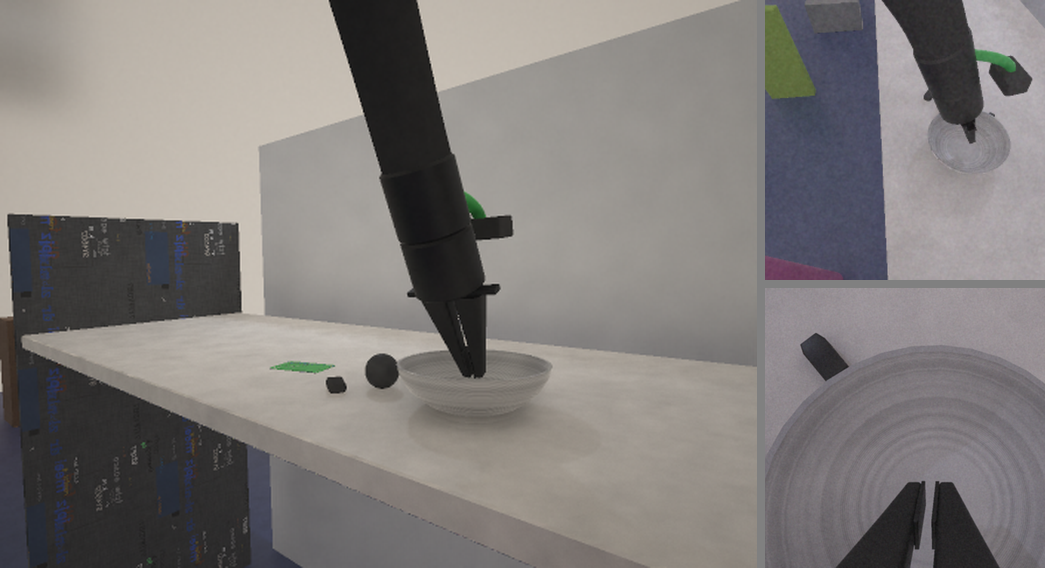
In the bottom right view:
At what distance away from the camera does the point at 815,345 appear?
6.99 inches

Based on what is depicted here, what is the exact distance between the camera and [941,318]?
0.596 ft

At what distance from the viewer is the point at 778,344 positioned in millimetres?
191

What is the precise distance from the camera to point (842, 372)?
13.5 centimetres

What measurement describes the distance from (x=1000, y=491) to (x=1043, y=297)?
0.130 meters

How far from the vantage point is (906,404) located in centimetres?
16.2

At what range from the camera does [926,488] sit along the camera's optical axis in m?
0.169

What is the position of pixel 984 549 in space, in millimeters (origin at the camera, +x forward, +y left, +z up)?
(88, -25, -39)

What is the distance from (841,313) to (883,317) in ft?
0.088

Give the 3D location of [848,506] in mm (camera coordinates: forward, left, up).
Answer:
(167, 32, -45)

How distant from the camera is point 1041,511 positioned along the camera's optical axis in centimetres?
14.9

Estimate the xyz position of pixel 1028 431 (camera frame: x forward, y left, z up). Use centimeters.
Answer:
(14.7, -6.7, -0.2)

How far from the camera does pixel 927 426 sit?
0.554 ft

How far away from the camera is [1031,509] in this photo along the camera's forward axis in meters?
0.153

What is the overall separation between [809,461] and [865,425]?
3.4 cm
